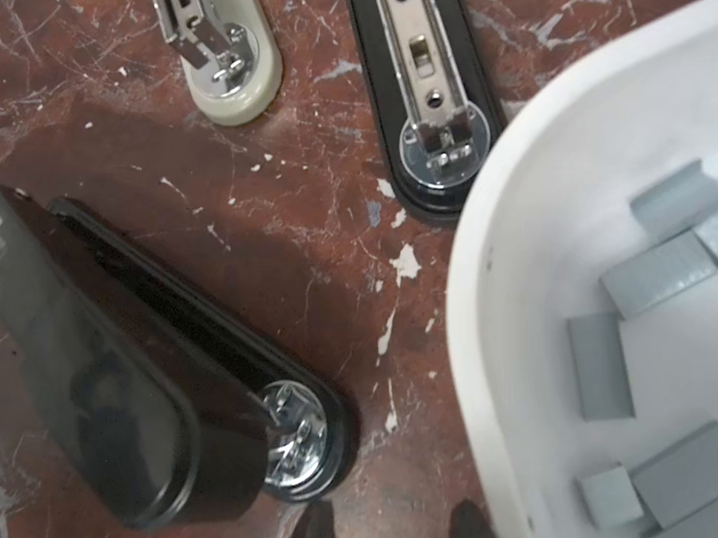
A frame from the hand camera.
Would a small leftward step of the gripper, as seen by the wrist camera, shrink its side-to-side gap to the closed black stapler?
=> yes
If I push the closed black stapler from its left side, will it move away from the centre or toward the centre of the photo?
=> toward the centre
